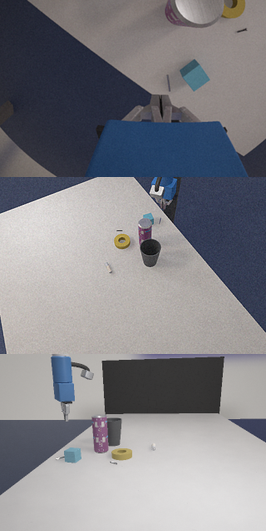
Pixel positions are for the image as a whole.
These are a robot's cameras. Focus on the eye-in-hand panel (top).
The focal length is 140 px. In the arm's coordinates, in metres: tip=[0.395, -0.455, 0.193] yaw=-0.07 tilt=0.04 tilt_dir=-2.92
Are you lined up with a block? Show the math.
Block: pixel (194, 75)
Spot straight below the gripper: (159, 65)
Offset right in the image ≈ 0.061 m
Offset up in the image ≈ -0.002 m
Image right, in the arm's axes = (cos(yaw), sin(yaw)) = (cos(-0.07), sin(-0.07)) = (0.998, -0.070)
Image up, in the arm's axes = (-sin(yaw), cos(yaw)) = (0.070, 0.998)
Move = offset right × image right + offset up × image up = 0.061 × (0.998, -0.070) + (-0.002) × (0.070, 0.998) = (0.061, -0.006) m
Target = tip + move = (0.395, -0.455) + (0.061, -0.006) = (0.456, -0.461) m
Distance to move = √(0.061² + (-0.006)²) = 0.061 m
Lined up (within 0.02 m)? 0.061 ≥ 0.02, so no
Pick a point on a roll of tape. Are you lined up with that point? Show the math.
Roll of tape: pixel (236, 0)
Spot straight below the gripper: (159, 65)
Offset right in the image ≈ 0.141 m
Offset up in the image ≈ 0.148 m
Image right, in the arm's axes = (cos(yaw), sin(yaw)) = (cos(-0.07), sin(-0.07)) = (0.998, -0.070)
Image up, in the arm's axes = (-sin(yaw), cos(yaw)) = (0.070, 0.998)
Move = offset right × image right + offset up × image up = 0.141 × (0.998, -0.070) + 0.148 × (0.070, 0.998) = (0.151, 0.138) m
Target = tip + move = (0.395, -0.455) + (0.151, 0.138) = (0.546, -0.317) m
Distance to move = √(0.151² + 0.138²) = 0.205 m
Lined up (within 0.02 m)? 0.205 ≥ 0.02, so no
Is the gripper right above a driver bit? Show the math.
Driver bit: pixel (168, 83)
Spot straight below the gripper: (159, 65)
Offset right in the image ≈ 0.019 m
Offset up in the image ≈ -0.035 m
Image right, in the arm's axes = (cos(yaw), sin(yaw)) = (cos(-0.07), sin(-0.07)) = (0.998, -0.070)
Image up, in the arm's axes = (-sin(yaw), cos(yaw)) = (0.070, 0.998)
Move = offset right × image right + offset up × image up = 0.019 × (0.998, -0.070) + (-0.035) × (0.070, 0.998) = (0.017, -0.036) m
Target = tip + move = (0.395, -0.455) + (0.017, -0.036) = (0.412, -0.491) m
Distance to move = √(0.017² + (-0.036)²) = 0.040 m
Lined up (within 0.02 m)? 0.040 ≥ 0.02, so no
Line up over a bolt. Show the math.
Bolt: pixel (242, 30)
Spot straight below the gripper: (159, 65)
Offset right in the image ≈ 0.168 m
Offset up in the image ≈ 0.092 m
Image right, in the arm's axes = (cos(yaw), sin(yaw)) = (cos(-0.07), sin(-0.07)) = (0.998, -0.070)
Image up, in the arm's axes = (-sin(yaw), cos(yaw)) = (0.070, 0.998)
Move = offset right × image right + offset up × image up = 0.168 × (0.998, -0.070) + 0.092 × (0.070, 0.998) = (0.174, 0.080) m
Target = tip + move = (0.395, -0.455) + (0.174, 0.080) = (0.569, -0.375) m
Distance to move = √(0.174² + 0.080²) = 0.192 m
Lined up before moving (within 0.02 m)? 0.192 ≥ 0.02, so no
